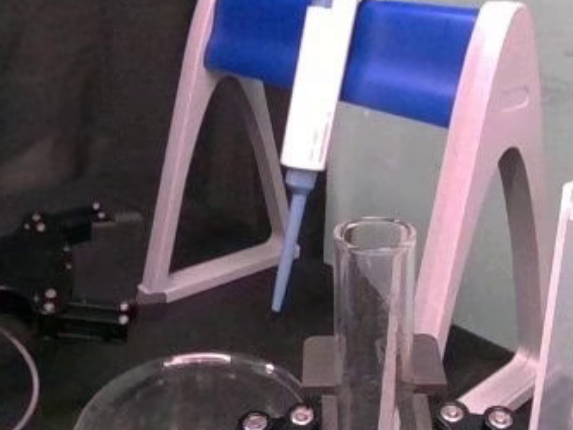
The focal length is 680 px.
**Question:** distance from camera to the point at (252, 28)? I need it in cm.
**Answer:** roughly 51.2 cm

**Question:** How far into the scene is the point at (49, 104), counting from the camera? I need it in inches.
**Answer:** roughly 33.4 in

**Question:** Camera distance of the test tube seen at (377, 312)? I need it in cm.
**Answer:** roughly 13.8 cm

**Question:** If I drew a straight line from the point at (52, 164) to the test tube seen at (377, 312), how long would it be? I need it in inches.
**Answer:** roughly 32.2 in

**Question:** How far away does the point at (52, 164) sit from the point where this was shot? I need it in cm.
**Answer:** roughly 88.5 cm

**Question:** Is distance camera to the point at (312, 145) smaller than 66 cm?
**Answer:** yes

